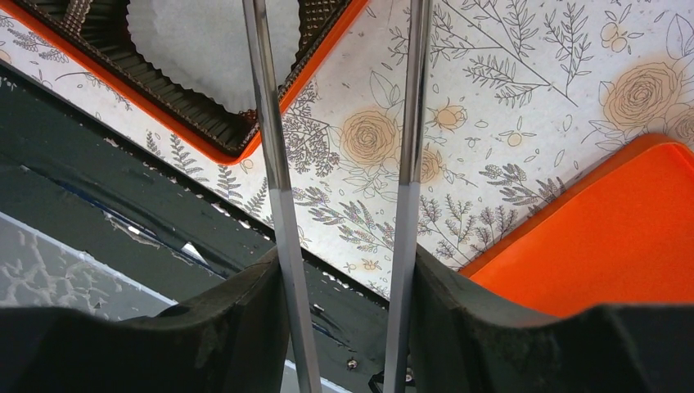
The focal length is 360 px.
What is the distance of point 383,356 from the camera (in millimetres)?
349

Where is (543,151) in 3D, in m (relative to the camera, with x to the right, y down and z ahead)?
(0.132, -0.034, 0.240)

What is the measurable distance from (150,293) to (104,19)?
0.24 m

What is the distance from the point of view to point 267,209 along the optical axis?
27.9 centimetres

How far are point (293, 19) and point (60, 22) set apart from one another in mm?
117

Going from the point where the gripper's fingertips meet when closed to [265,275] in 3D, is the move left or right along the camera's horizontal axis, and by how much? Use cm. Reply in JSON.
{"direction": "left", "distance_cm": 2.3}

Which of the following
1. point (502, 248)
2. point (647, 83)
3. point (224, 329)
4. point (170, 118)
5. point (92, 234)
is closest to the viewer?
point (224, 329)

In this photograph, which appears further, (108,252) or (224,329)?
(108,252)

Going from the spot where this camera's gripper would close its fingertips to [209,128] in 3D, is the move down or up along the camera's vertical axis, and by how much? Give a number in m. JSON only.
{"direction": "up", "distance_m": 0.060}

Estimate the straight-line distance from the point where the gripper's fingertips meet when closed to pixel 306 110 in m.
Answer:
0.12

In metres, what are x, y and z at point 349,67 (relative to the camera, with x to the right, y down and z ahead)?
(0.000, -0.084, 0.224)

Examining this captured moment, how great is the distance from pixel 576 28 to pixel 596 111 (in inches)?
2.16

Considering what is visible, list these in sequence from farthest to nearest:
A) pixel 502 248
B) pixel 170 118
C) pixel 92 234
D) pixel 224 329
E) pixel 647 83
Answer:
pixel 92 234, pixel 502 248, pixel 647 83, pixel 170 118, pixel 224 329

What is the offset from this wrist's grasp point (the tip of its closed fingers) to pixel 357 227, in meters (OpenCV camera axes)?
(0.006, 0.003, 0.131)

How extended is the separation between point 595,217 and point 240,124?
0.839ft

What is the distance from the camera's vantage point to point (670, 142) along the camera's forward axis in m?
0.21

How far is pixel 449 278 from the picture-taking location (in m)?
0.10

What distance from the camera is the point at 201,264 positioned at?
1.010ft

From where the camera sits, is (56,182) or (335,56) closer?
(335,56)

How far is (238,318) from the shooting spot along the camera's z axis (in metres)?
0.07

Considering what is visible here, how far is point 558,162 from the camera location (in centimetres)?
24.3

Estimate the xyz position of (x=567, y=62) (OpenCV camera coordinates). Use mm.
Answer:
(132, -84, 213)

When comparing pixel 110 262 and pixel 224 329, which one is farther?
pixel 110 262

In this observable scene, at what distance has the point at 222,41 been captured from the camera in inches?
8.44

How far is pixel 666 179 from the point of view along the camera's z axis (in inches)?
9.26

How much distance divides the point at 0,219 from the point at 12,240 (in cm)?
2.1

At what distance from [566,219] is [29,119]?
39.9 centimetres
